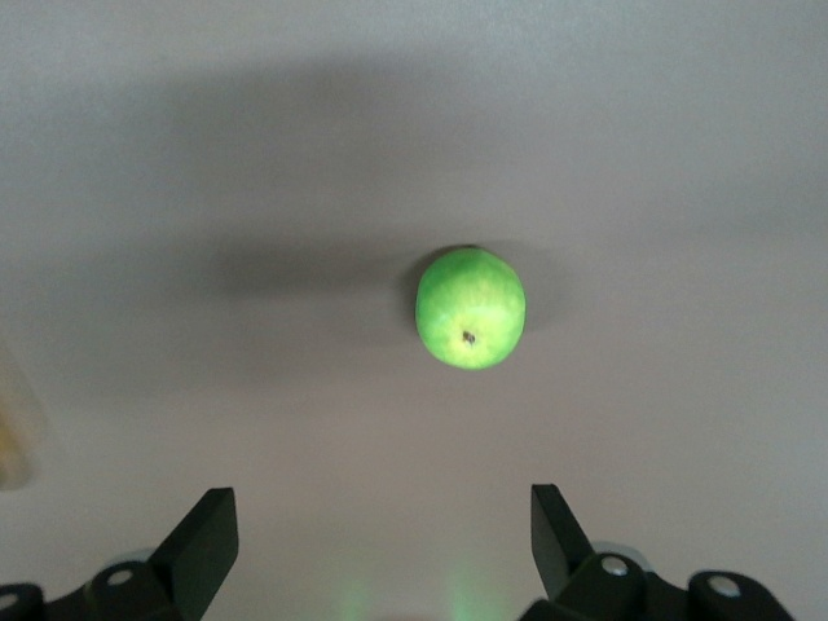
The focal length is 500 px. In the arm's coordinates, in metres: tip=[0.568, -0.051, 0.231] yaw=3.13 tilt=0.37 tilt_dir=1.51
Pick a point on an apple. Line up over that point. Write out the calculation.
Apple: pixel (470, 316)
Where the gripper would land: (404, 244)
Offset right in the image ≈ 0.044 m
Offset up in the image ≈ -0.026 m
Image right, in the arm's axes = (cos(yaw), sin(yaw)) = (cos(3.13), sin(3.13)) = (-1.000, 0.012)
Image up, in the arm's axes = (-sin(yaw), cos(yaw)) = (-0.012, -1.000)
Move = offset right × image right + offset up × image up = 0.044 × (-1.000, 0.012) + (-0.026) × (-0.012, -1.000) = (-0.044, 0.027) m
Target = tip + move = (0.568, -0.051) + (-0.044, 0.027) = (0.524, -0.024) m
Distance to move = √((-0.044)² + 0.027²) = 0.052 m
Lined up before the move (within 0.02 m)? 0.052 ≥ 0.02, so no
